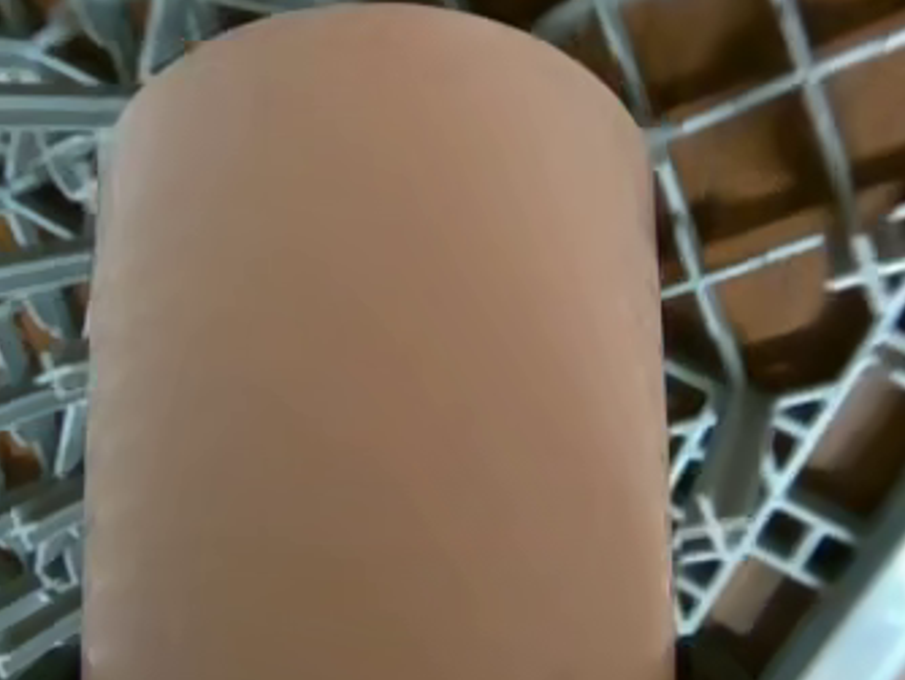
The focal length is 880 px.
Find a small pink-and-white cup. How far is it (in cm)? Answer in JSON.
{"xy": [375, 399], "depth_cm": 7.5}
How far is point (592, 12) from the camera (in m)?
0.22
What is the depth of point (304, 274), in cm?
7.8
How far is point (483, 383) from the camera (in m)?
0.08
